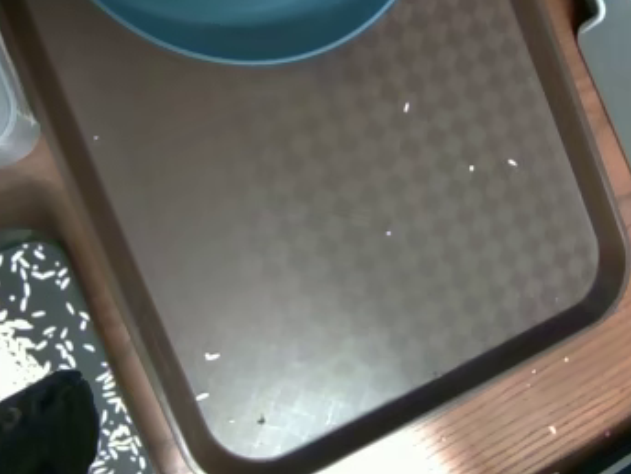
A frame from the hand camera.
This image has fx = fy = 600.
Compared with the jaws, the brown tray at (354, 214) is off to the left.
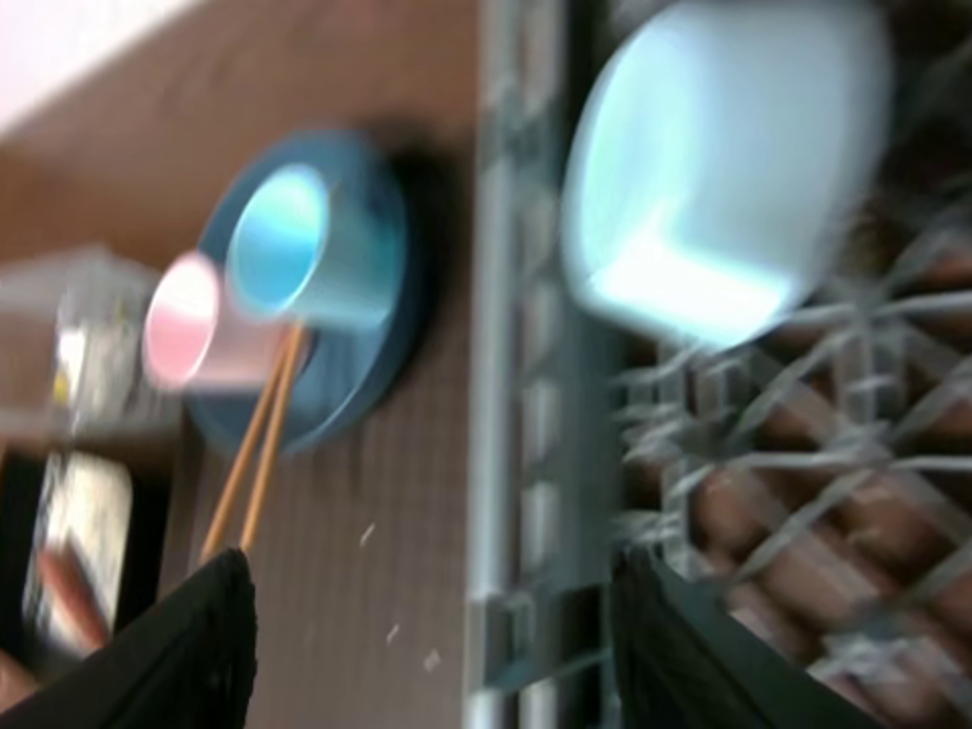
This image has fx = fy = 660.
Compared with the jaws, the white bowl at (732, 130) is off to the right.
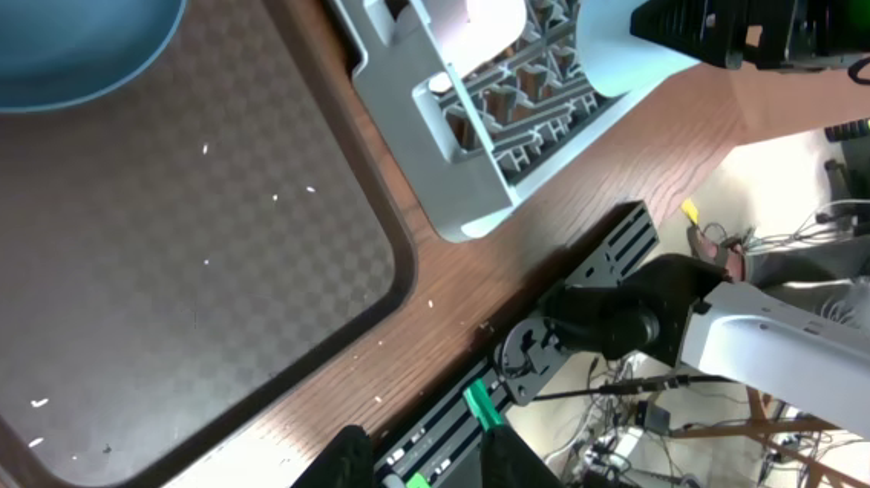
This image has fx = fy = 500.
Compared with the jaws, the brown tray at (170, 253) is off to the left.
